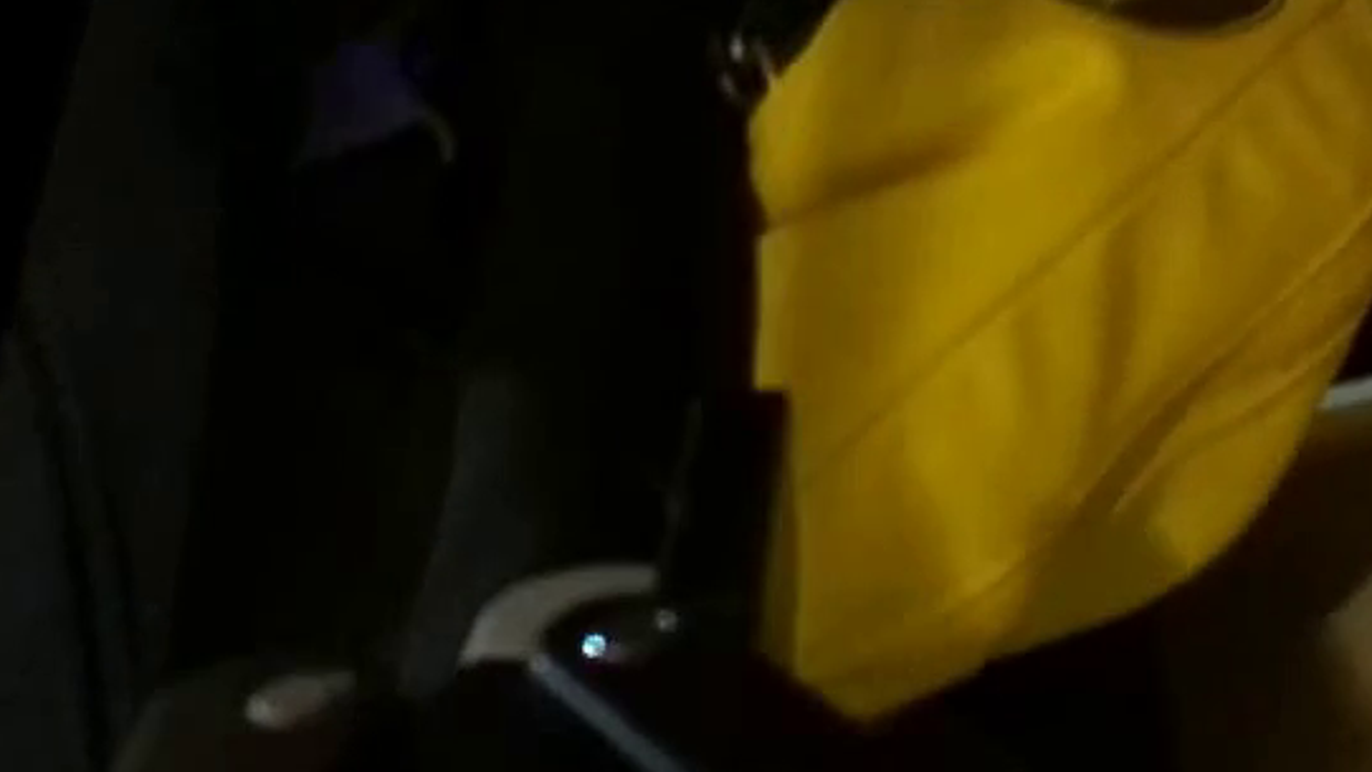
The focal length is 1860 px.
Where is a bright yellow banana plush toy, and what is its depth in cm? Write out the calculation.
Location: (1097, 148)
Edges: (761, 325), (1368, 305)
Size in pixels = sqrt((1368 - 761)^2 + (325 - 305)^2) = 607 px
Actual size: about 8.8 cm
Distance = focal length * actual size / size in pixels = 1860 * 8.8 / 607 = 27.0 cm
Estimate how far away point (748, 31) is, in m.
0.271
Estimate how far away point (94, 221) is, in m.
0.303
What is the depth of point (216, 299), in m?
0.293
